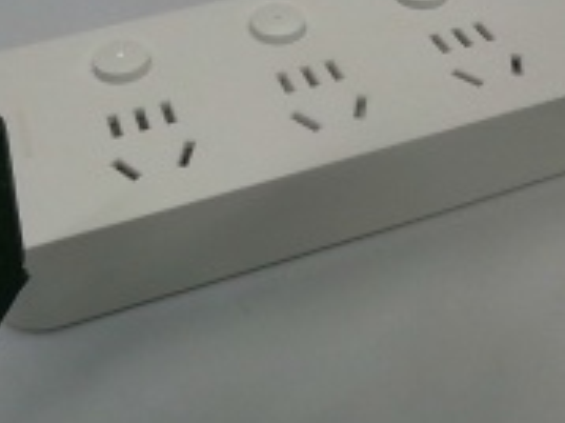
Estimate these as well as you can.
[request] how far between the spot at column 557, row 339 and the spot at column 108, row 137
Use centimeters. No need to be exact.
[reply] Around 11 cm.
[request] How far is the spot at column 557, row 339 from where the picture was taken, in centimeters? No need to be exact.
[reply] Around 16 cm.
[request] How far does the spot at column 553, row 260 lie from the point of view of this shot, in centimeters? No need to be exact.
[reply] Around 17 cm.
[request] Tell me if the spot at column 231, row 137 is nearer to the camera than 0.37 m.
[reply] Yep.
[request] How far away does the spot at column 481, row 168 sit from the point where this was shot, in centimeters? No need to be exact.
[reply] Around 17 cm.
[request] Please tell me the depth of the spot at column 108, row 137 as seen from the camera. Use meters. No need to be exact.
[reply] Around 0.15 m.
